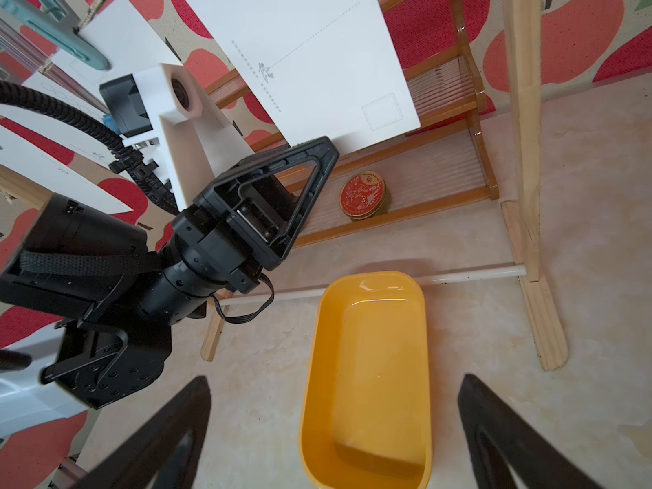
* **proximity winner the surface at x=523, y=46 vs the surface at x=121, y=117:** the surface at x=523, y=46
* **proximity winner the surface at x=641, y=100 vs the surface at x=625, y=272:** the surface at x=625, y=272
* **proximity winner the surface at x=141, y=298 vs the surface at x=543, y=397:** the surface at x=141, y=298
* **the surface at x=121, y=117 to the surface at x=523, y=46 dist:** 0.241 m
* **range to the surface at x=649, y=280:** 0.303 m
